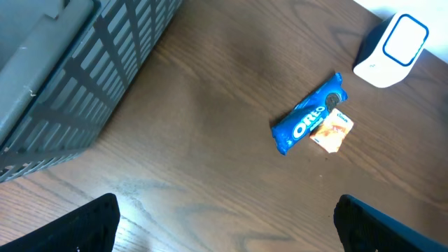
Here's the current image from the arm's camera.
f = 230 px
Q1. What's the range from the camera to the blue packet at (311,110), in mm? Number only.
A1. 413

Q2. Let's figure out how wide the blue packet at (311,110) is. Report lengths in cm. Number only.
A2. 5.3

